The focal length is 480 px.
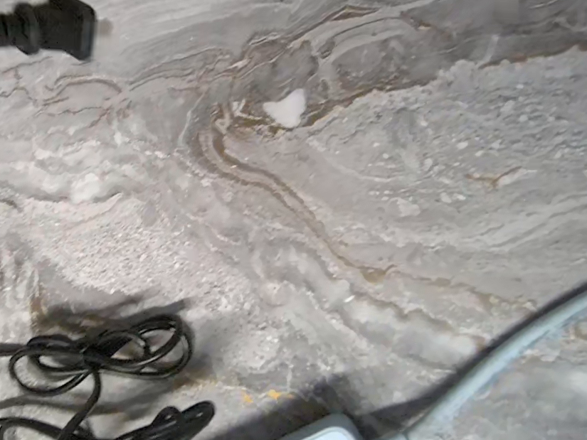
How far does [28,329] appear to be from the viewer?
284mm

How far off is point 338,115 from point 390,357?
0.116m

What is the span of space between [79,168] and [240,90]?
111 mm

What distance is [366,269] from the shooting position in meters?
0.263

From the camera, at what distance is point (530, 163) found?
258 mm

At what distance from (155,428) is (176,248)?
94mm

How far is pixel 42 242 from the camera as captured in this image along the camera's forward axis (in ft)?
0.939

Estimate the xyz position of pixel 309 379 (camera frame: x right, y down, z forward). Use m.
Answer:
(0.006, 0.078, 0.263)

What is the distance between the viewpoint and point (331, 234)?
0.266 metres

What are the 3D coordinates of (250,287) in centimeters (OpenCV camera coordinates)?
(-2.5, 3.5, 26.9)

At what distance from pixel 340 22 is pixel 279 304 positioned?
14.1 centimetres

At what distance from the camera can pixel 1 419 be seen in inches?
10.55

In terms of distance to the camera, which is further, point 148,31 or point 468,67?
point 148,31

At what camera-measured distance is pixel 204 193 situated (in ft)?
0.903

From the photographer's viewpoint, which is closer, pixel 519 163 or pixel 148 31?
pixel 519 163

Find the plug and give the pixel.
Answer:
(54, 25)

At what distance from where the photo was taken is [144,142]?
0.922ft
